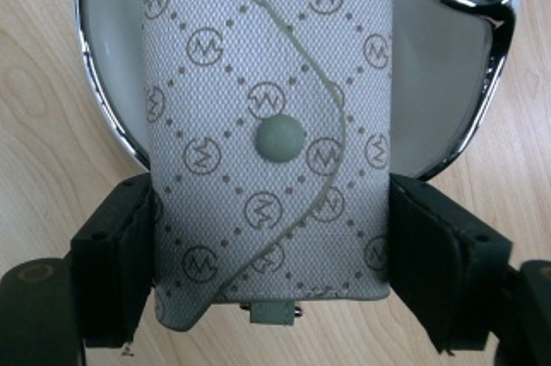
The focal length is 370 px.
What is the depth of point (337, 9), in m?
0.08
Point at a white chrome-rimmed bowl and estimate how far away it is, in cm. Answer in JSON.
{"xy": [101, 98], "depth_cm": 11.8}
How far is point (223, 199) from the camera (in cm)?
8.1
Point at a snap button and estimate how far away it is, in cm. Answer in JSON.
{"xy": [269, 141], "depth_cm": 7.9}
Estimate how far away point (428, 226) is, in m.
0.07
